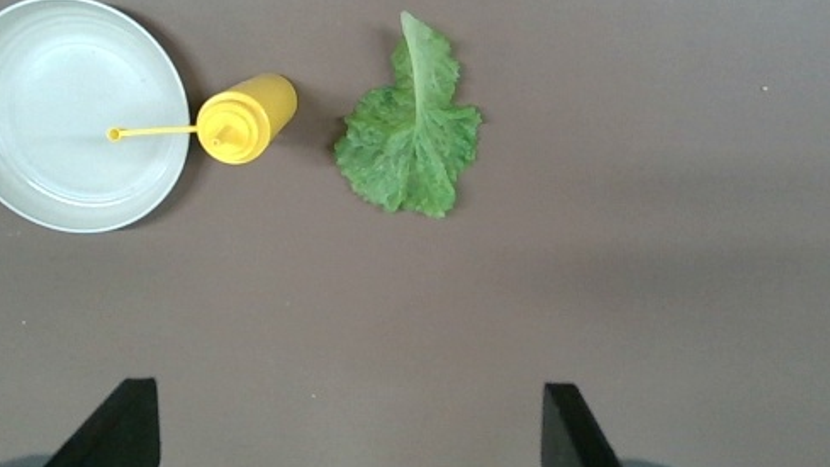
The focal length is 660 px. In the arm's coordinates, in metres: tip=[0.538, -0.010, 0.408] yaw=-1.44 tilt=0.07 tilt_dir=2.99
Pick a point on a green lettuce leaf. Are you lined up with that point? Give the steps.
Green lettuce leaf: at (404, 148)
Where the gripper would land: (391, 143)
Gap right in the picture ~ 0.012 m
Gap up in the picture ~ -0.005 m
Picture right, in the arm's axes = (cos(yaw), sin(yaw)) = (cos(-1.44), sin(-1.44)) = (0.130, -0.991)
Picture up, in the arm's axes = (-sin(yaw), cos(yaw)) = (0.991, 0.130)
Move = gap right * picture right + gap up * picture up = 0.012 * (0.130, -0.991) + (-0.005) * (0.991, 0.130) = (-0.003, -0.013) m
New position = tip + move = (0.538, -0.010) + (-0.003, -0.013) = (0.535, -0.023) m
Length of the move = sqrt((-0.003)**2 + (-0.013)**2) = 0.013 m
Lined up (within 0.02 m)? 0.013 < 0.02, so yes
